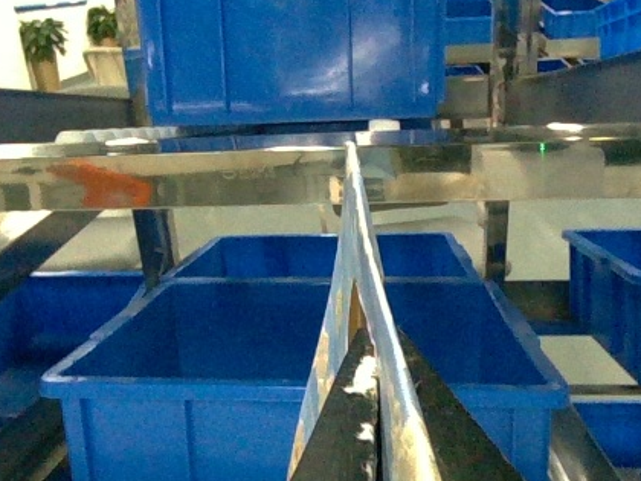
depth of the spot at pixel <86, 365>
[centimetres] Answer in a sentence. The spot at pixel <86, 365> appears at a camera distance of 62 cm.
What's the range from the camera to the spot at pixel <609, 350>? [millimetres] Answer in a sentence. The range from the camera to the spot at pixel <609, 350> is 982 mm.
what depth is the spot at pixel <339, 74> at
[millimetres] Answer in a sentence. The estimated depth of the spot at pixel <339, 74> from the camera is 641 mm.
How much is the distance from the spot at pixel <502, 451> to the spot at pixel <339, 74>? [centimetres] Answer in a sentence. As the crow flies, the spot at pixel <502, 451> to the spot at pixel <339, 74> is 40 cm.
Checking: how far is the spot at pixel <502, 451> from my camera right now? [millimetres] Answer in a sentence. Looking through the camera, the spot at pixel <502, 451> is about 543 mm away.
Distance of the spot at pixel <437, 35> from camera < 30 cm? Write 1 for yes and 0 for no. 0
